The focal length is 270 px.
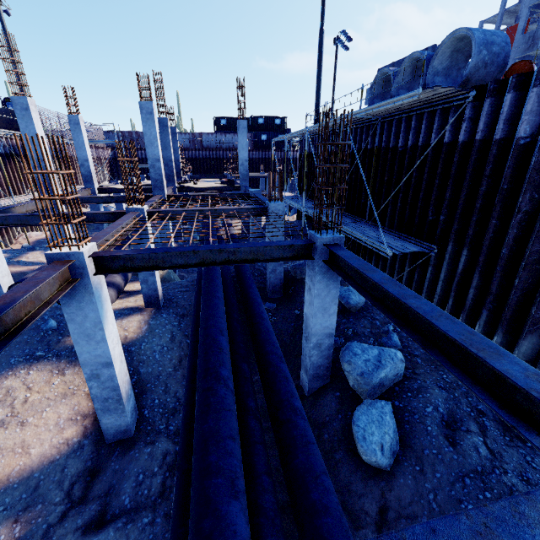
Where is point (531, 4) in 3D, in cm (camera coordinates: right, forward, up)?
(2424, 2506, 2463)

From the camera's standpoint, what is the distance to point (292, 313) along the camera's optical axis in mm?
10617

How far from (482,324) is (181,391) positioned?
8.36 m

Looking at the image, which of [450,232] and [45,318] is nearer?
[450,232]

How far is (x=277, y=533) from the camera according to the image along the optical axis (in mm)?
3412

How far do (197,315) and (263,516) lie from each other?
5410 millimetres

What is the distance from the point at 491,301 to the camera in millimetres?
6652

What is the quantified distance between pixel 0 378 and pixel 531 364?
13.2m

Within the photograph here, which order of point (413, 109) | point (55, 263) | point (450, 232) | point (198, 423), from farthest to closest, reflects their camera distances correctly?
1. point (413, 109)
2. point (450, 232)
3. point (55, 263)
4. point (198, 423)

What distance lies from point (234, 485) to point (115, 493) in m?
4.03

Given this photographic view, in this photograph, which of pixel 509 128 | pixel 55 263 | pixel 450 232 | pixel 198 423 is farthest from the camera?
pixel 450 232

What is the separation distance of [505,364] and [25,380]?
33.6ft

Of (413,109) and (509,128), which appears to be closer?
(509,128)

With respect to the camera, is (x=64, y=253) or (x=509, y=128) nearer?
(x=64, y=253)

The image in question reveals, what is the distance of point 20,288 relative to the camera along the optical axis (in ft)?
12.1

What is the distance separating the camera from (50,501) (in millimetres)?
5434

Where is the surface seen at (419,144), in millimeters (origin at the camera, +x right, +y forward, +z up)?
(4715, 8500, 3945)

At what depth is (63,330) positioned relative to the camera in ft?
29.2

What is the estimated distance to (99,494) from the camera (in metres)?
5.62

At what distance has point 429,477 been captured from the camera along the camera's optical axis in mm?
4781

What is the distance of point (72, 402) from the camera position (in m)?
7.01

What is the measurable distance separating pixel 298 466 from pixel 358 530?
176 centimetres

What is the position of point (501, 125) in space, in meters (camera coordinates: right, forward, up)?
(5.24, 6.11, 3.27)
